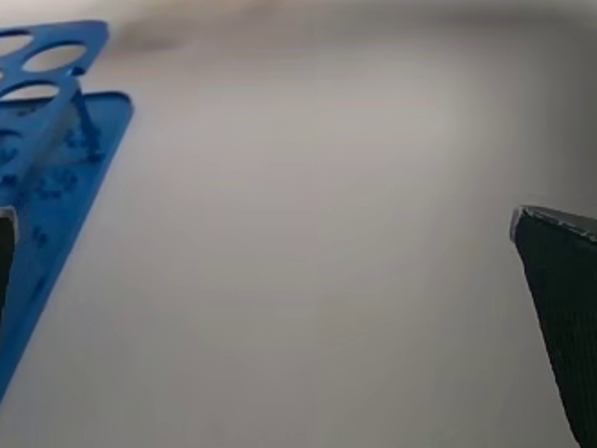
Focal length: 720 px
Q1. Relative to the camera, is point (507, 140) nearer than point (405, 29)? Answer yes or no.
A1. Yes

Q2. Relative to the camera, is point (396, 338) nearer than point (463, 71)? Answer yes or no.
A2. Yes

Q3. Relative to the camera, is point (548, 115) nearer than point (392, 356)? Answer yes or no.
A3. No

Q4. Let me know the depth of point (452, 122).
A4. 29.3 centimetres

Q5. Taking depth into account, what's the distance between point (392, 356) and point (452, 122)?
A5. 12.0 centimetres

